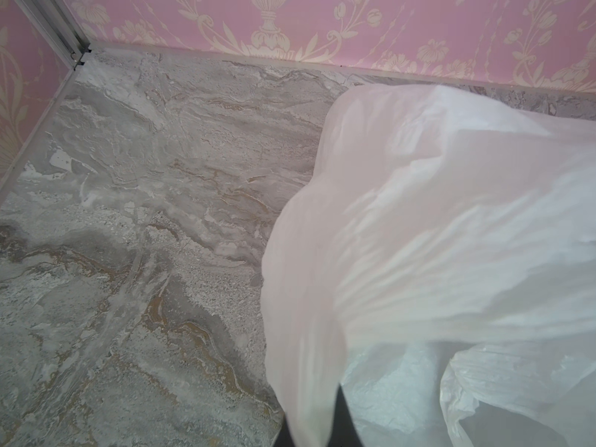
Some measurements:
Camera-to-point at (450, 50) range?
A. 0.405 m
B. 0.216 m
A.
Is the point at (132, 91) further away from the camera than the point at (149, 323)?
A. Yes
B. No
A.
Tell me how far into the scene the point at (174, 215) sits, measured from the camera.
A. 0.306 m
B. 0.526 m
A.
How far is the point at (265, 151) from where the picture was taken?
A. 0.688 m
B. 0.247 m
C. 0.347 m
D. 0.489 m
C.
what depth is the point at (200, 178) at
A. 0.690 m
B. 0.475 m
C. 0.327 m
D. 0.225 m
C.
